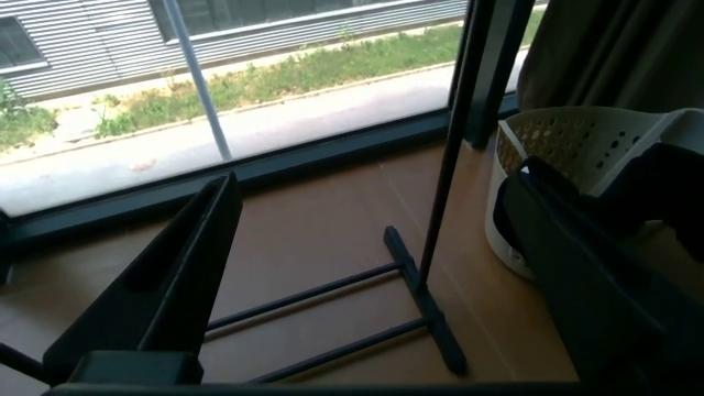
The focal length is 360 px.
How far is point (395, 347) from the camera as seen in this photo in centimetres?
71.8
